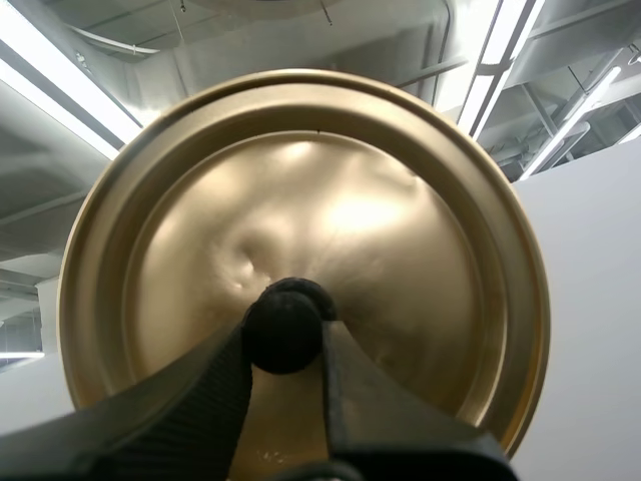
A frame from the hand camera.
* **distance from camera to the spot at pixel (445, 93):** 2.37m
* **sensor-to-spot at pixel (23, 73) distance:** 1.39m
* **distance the spot at pixel (23, 73) to the spot at pixel (285, 329):** 1.78m
* **depth of the spot at pixel (616, 60):** 2.89m
* **camera-to-spot at pixel (111, 118) distance:** 1.73m
* **the spot at pixel (69, 200) depth (from camera):** 2.35m
